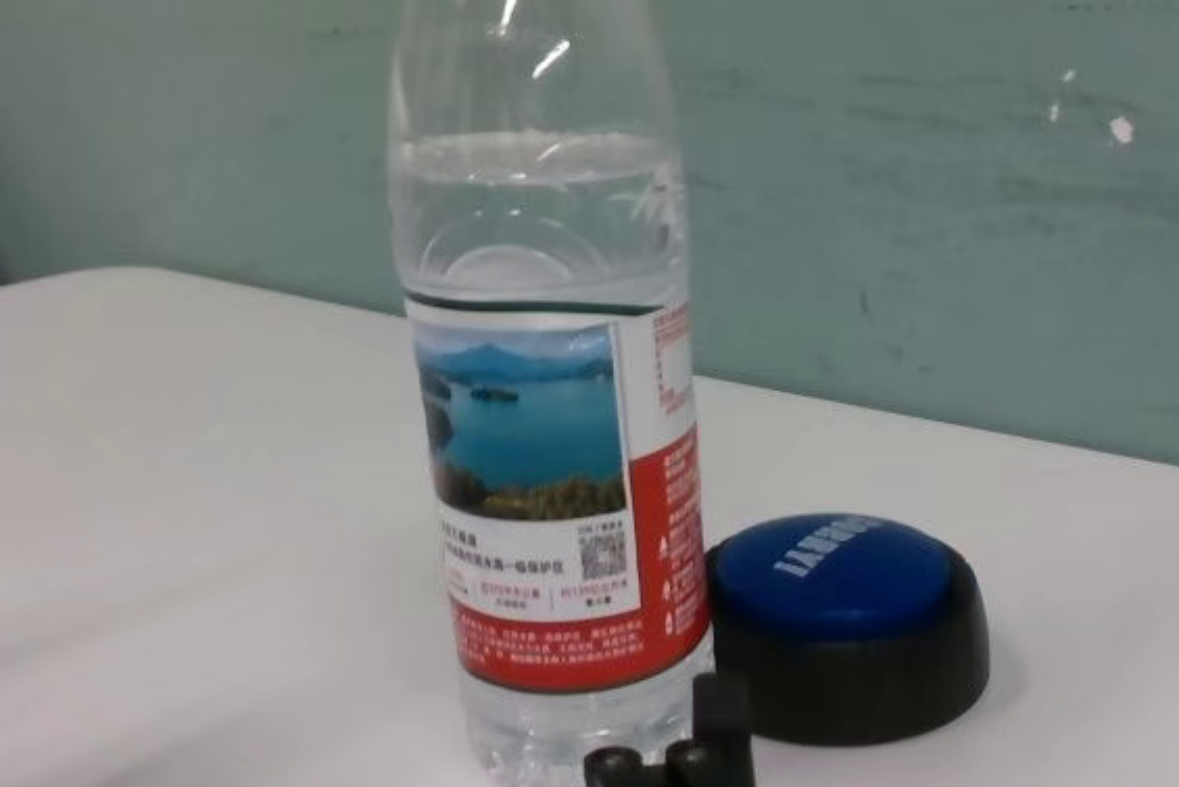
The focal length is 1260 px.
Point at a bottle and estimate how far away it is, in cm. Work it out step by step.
Location: (535, 161)
Endpoints: (423, 407), (692, 392)
Size in the image = √((692 - 423)² + (407 - 392)²) = 269 px
Actual size ≈ 5.8 cm
Distance = focal length × actual size / size in the image = 1260 × 5.8 / 269 = 27.2 cm
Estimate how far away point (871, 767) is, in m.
0.32
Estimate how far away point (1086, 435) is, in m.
0.52
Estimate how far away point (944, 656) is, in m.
0.33
